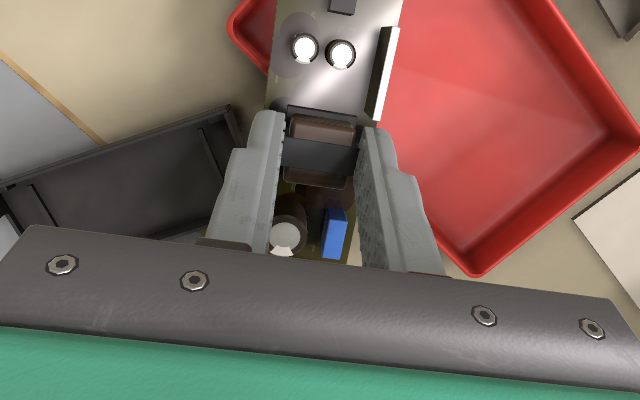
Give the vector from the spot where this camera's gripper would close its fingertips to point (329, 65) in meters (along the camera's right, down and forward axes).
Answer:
(0.004, -0.030, 0.004)

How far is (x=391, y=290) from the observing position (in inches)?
3.06

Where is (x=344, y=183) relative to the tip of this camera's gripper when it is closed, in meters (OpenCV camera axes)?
(0.009, 0.015, 0.000)

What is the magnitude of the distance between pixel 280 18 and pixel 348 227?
0.09 m

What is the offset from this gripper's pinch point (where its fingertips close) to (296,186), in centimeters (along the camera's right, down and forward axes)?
(-1.0, 1.6, 2.1)

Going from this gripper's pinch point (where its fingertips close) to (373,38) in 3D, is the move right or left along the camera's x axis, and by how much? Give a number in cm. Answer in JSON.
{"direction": "right", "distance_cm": 2.0}

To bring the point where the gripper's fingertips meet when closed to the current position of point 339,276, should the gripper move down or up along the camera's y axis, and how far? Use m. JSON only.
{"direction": "down", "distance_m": 0.035}

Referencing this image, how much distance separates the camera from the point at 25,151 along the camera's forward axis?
236 millimetres

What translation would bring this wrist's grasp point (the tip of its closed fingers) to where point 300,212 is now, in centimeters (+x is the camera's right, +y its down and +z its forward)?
(-0.8, 2.7, 1.4)

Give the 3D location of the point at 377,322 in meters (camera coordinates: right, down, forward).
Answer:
(0.009, 0.020, 0.071)

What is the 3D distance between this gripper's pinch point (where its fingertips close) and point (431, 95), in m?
0.10

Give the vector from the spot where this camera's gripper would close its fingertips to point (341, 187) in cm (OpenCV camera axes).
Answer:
(0.8, 1.7, 0.1)

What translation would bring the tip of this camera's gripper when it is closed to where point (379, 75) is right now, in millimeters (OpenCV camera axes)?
(21, -22, -10)

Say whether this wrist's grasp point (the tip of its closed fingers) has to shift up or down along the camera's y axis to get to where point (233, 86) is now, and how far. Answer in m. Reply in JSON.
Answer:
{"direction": "up", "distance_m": 0.038}

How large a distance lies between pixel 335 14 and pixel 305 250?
0.10m

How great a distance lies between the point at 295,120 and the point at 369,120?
0.118 feet

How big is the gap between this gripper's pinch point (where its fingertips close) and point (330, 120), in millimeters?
9

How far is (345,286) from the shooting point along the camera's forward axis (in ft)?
0.25

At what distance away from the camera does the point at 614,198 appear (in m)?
0.26

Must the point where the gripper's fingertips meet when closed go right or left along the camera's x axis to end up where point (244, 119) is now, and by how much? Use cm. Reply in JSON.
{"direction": "left", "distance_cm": 4.1}
